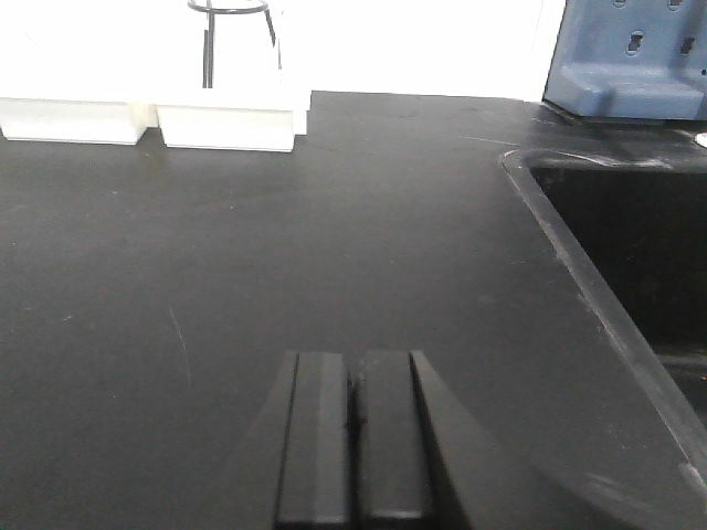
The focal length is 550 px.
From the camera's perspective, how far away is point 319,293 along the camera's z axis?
0.38 metres

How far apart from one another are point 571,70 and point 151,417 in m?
0.70

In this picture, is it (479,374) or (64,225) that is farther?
(64,225)

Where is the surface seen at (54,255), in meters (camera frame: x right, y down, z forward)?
(-0.211, 0.006, 0.391)

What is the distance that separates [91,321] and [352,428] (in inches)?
11.27

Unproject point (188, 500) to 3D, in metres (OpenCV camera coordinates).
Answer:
(-0.069, 0.108, 0.233)

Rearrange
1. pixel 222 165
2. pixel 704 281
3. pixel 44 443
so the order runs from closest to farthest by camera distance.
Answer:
pixel 44 443 → pixel 222 165 → pixel 704 281

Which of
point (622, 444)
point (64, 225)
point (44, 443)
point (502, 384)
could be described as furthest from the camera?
point (64, 225)

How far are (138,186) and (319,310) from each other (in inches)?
9.07

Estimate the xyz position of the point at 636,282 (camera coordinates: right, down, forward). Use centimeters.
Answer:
(35.2, 4.4, 68.0)

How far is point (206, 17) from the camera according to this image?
0.57 meters

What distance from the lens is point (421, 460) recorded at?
8.6cm

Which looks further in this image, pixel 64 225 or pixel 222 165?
pixel 222 165

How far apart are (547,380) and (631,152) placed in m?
0.41

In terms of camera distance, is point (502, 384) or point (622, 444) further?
point (502, 384)

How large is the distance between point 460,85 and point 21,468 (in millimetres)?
696

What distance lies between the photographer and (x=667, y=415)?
299 mm

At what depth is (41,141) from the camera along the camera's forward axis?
0.54m

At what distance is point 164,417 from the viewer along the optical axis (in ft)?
0.91

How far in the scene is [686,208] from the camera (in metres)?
0.62

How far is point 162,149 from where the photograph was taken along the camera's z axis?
542 mm

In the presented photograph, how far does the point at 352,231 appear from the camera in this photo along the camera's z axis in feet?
1.47

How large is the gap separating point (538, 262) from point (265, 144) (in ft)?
1.02
